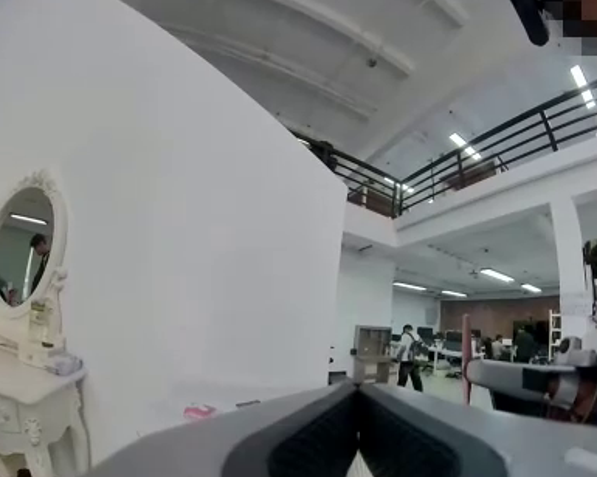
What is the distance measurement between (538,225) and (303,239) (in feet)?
9.46

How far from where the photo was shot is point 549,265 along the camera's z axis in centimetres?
301.9

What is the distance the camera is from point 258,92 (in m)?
5.19

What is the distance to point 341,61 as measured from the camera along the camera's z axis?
418.6cm

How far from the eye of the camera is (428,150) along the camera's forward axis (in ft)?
18.01

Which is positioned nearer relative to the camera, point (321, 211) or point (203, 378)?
point (203, 378)

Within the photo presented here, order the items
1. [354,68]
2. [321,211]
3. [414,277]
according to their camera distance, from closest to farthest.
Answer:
[321,211]
[354,68]
[414,277]

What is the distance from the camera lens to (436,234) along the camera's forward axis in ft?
8.83

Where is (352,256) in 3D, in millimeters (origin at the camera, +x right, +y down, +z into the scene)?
(1005, 325, 4302)

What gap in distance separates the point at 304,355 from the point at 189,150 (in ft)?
4.08

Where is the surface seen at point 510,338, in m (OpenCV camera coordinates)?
(5.359, 2.471, 4.054)

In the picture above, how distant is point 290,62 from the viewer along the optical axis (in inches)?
175.63

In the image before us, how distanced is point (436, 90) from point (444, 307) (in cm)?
529.8

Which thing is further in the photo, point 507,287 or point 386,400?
point 507,287

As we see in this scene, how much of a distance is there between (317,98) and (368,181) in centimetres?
268.9

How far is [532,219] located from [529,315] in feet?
13.85

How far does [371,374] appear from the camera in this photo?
378.1 centimetres

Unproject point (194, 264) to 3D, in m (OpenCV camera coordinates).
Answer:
(-0.496, 0.111, 1.116)

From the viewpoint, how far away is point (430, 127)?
4896mm

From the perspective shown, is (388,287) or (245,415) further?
(388,287)

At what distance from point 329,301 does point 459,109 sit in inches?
216.85

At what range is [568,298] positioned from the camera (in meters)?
1.04

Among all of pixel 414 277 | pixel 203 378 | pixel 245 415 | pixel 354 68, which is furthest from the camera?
pixel 414 277
